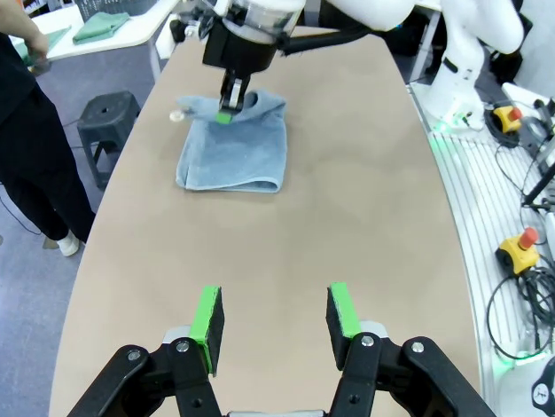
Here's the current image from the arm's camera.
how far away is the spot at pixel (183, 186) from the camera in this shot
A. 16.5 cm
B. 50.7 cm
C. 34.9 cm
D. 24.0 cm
B
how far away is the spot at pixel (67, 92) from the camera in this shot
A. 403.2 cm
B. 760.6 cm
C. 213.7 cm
C
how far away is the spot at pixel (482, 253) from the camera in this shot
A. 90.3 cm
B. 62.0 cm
B
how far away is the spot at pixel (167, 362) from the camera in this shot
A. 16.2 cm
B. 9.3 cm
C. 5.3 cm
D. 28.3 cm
B
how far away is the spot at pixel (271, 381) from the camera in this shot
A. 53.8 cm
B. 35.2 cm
B
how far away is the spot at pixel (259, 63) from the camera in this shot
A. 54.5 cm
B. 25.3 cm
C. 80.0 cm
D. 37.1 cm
D
